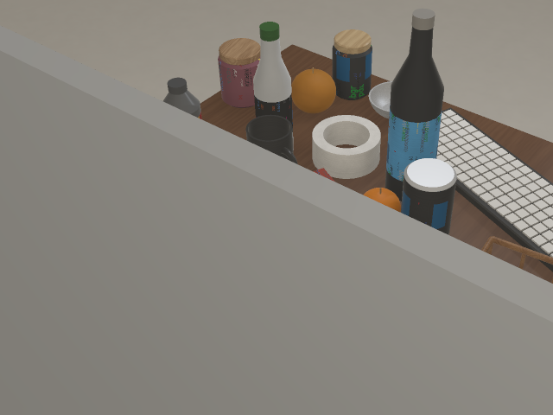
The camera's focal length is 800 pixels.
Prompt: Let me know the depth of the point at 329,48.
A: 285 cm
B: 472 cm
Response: A

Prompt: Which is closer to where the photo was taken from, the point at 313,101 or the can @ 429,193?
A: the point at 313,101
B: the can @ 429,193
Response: B

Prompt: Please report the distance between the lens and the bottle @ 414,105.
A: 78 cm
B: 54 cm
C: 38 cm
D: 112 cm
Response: D

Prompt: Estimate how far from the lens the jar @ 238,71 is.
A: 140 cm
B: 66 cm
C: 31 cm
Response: A

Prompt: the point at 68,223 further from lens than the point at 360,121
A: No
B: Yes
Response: A

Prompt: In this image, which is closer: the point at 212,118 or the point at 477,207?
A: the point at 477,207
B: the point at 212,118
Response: A

